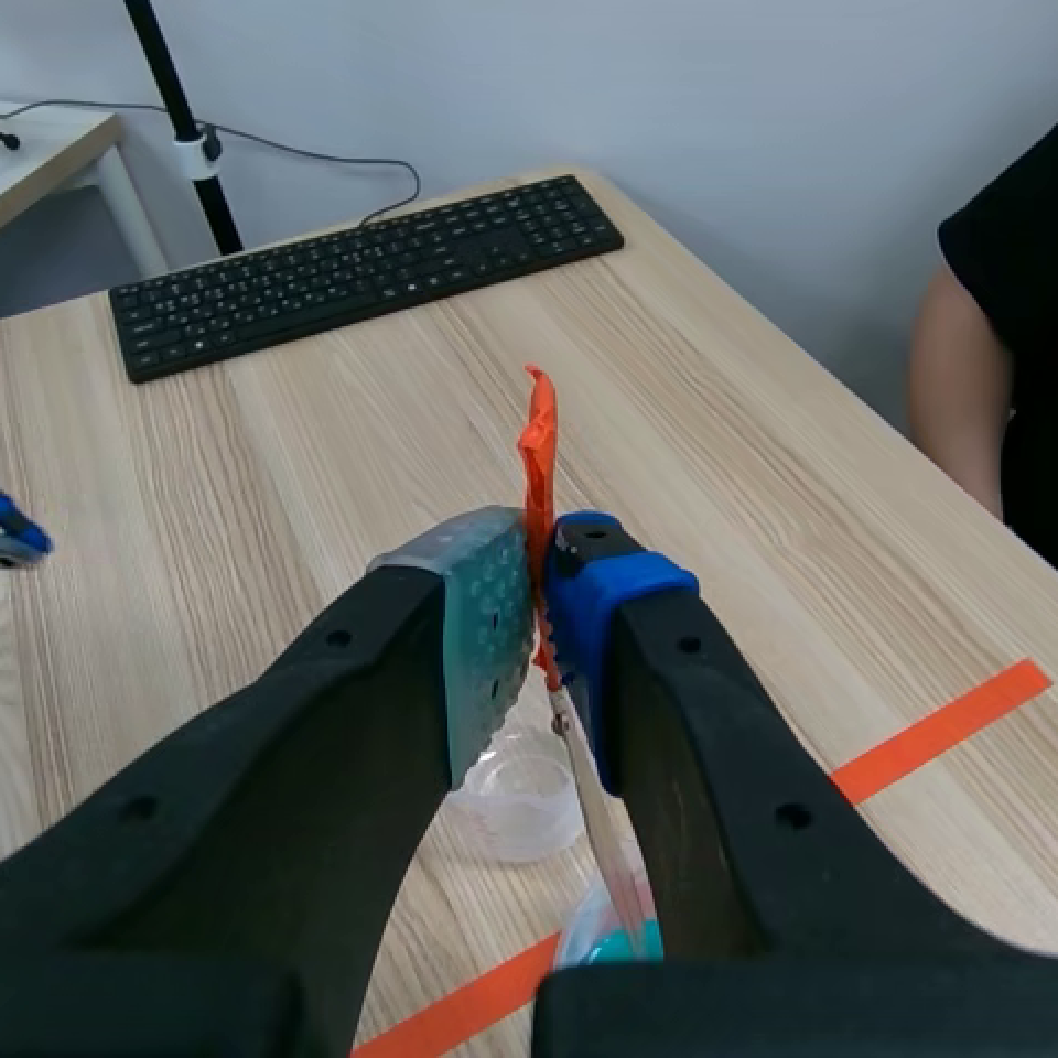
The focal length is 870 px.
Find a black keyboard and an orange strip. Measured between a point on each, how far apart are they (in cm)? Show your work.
Black keyboard: pixel (236, 307), depth: about 69.0 cm
Orange strip: pixel (490, 997), depth: about 38.0 cm
Difference across the image: about 46.1 cm
Depth difference = 69.0 - 38.0 = 31.0 cm
Total distance = sqrt(difference across the image^2 + depth difference^2) = sqrt(46.1^2 + 31.0^2) = 55.6 cm
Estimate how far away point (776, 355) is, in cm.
67.4
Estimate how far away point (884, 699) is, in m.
0.477
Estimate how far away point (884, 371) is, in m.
0.993
